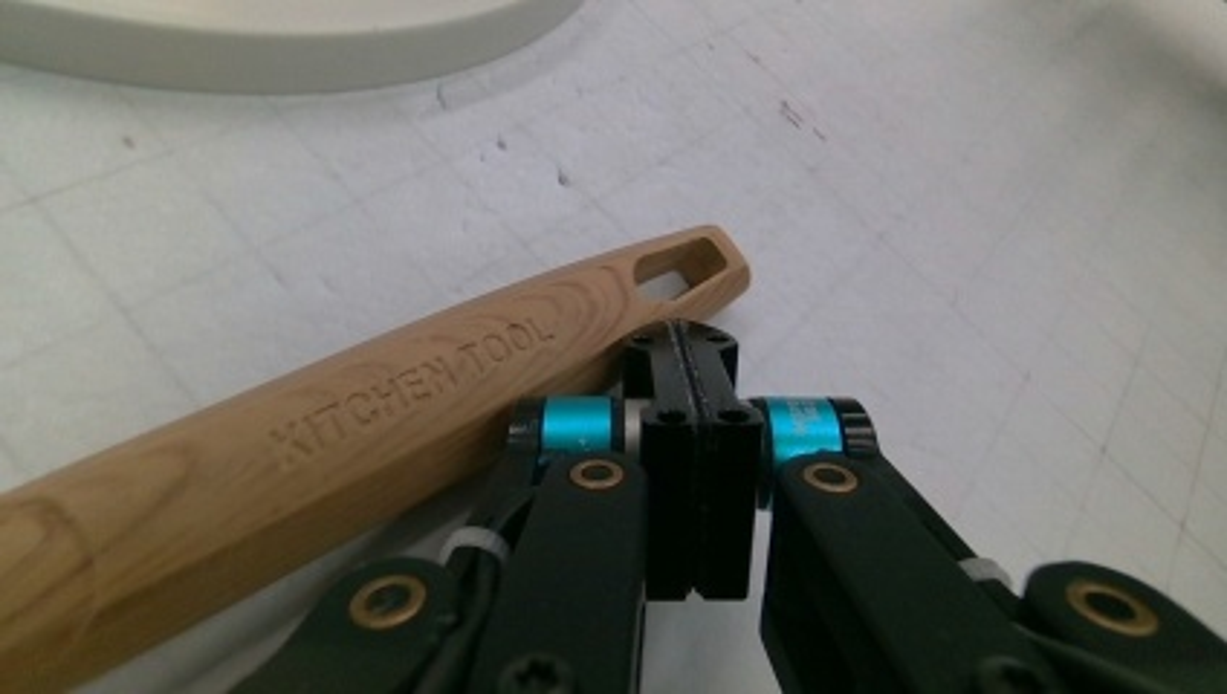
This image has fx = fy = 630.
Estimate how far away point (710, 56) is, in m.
0.17
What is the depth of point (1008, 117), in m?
0.21
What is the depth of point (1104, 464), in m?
0.15
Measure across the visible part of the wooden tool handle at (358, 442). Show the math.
Physical span ≈ 2.0 cm
Edge pixels: (324, 362), (390, 515)
Apparent span = √((390 - 324)² + (515 - 362)²) = 167 px
